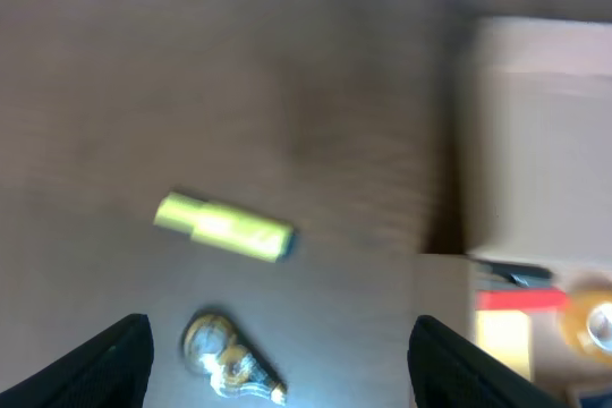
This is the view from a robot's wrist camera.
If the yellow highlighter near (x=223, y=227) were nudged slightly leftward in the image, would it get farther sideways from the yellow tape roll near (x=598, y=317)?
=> yes
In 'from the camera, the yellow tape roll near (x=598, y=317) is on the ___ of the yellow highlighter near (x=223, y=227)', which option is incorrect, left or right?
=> left
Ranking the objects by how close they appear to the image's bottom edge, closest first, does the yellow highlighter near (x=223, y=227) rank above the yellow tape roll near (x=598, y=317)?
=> no
